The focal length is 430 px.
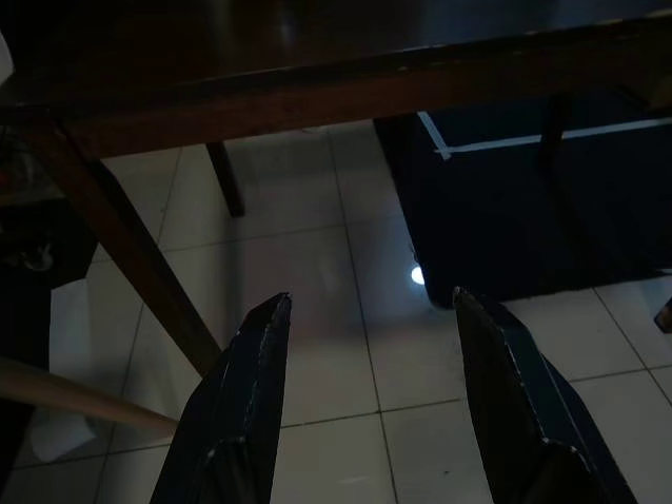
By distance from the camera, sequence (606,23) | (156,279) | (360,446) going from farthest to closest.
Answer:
(360,446)
(156,279)
(606,23)

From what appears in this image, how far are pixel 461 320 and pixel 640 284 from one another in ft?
3.54

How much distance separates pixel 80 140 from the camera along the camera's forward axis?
43.6 cm

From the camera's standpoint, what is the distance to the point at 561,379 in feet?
0.24

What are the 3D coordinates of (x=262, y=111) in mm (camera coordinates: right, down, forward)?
(-74, -143, 437)

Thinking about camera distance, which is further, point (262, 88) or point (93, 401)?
point (93, 401)

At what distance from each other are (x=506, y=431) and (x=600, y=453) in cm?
1.7

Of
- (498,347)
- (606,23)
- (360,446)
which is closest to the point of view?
(498,347)

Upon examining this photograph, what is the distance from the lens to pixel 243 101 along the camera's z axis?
0.43 meters

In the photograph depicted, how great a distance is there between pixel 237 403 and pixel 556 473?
0.05m

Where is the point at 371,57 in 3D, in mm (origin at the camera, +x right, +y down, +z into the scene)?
(33, -183, 404)

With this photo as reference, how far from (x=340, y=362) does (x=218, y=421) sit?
0.88 meters

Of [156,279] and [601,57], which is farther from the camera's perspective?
[156,279]

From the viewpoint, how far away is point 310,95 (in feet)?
1.40

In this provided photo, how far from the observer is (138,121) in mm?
428

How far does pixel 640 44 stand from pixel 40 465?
118.3cm

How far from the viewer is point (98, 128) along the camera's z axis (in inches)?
16.82

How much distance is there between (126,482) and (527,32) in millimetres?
960

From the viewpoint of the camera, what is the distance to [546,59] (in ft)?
1.37

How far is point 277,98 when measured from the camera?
427 millimetres

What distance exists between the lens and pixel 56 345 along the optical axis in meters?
1.05

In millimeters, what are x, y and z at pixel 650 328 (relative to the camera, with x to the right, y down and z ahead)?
(658, 160, 896)

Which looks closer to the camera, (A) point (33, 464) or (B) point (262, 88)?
(B) point (262, 88)
